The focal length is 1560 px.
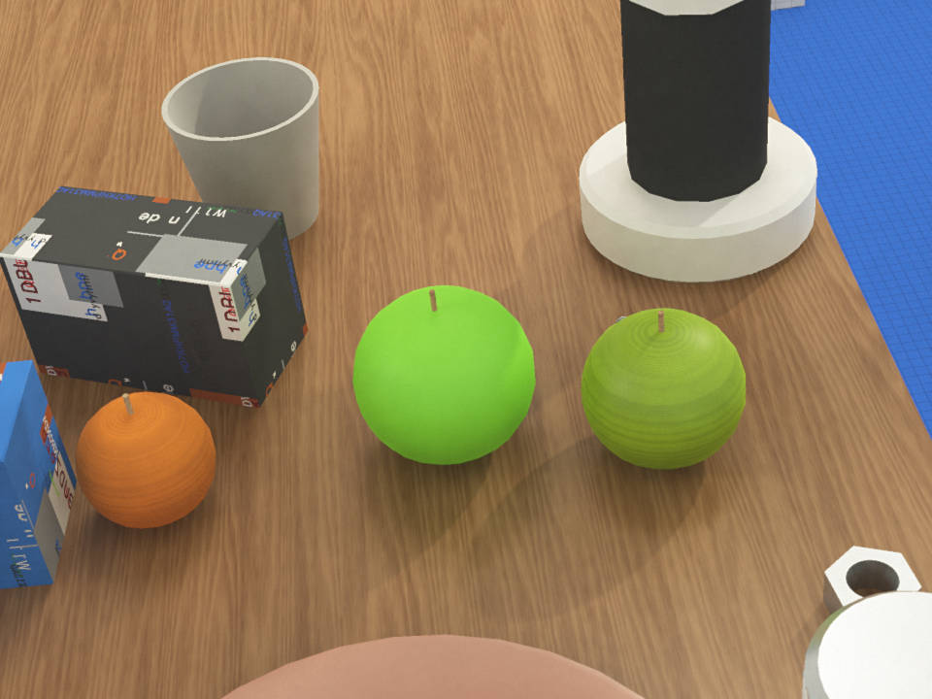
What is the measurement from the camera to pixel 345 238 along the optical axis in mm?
856

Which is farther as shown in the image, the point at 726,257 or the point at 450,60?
the point at 450,60

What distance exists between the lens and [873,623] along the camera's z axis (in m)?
0.464

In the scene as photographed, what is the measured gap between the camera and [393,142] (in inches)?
36.47

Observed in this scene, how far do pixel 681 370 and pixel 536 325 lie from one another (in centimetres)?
14.1

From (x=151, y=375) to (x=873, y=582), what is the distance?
0.355 meters

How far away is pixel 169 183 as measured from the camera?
0.917 meters

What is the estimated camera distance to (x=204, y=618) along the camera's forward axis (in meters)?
0.655

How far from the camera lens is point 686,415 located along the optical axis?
0.652 m

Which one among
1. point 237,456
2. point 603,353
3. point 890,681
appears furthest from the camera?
point 237,456

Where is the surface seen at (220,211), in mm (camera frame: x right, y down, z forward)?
(-118, -67, 753)

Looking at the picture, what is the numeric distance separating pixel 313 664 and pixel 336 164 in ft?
1.254

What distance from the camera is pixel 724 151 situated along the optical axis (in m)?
0.771

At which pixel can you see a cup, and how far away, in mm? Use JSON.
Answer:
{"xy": [255, 158], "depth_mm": 810}

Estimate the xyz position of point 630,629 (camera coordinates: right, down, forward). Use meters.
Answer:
(0.066, 0.113, 0.627)

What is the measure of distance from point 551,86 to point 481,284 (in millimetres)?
198

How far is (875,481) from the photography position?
676mm

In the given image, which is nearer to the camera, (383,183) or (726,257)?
(726,257)
